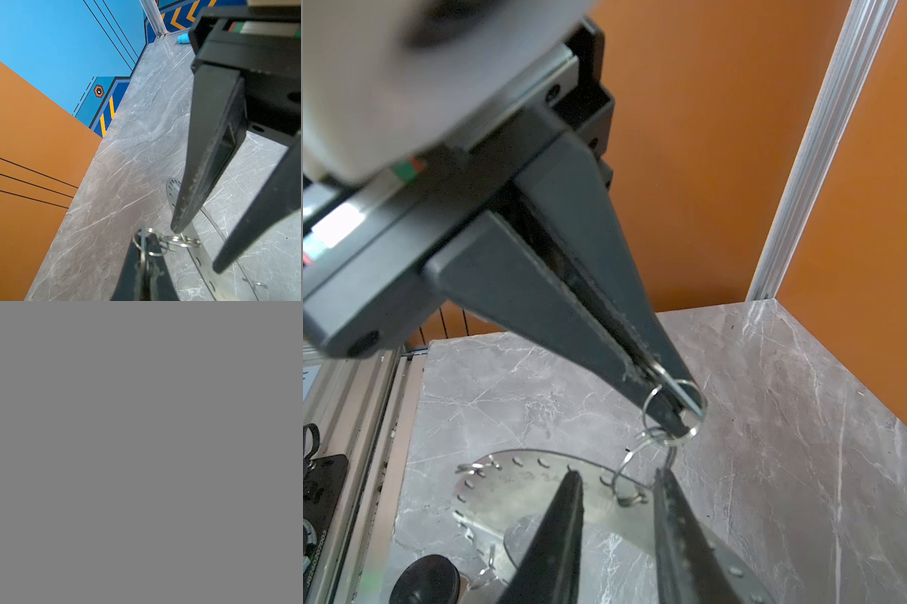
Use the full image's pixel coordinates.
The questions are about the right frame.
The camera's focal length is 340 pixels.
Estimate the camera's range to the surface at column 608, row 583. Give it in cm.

approximately 34.2 centimeters

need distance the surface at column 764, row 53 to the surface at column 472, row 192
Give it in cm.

approximately 58.4 centimeters

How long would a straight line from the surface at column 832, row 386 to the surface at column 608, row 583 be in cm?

approximately 45.6 centimeters

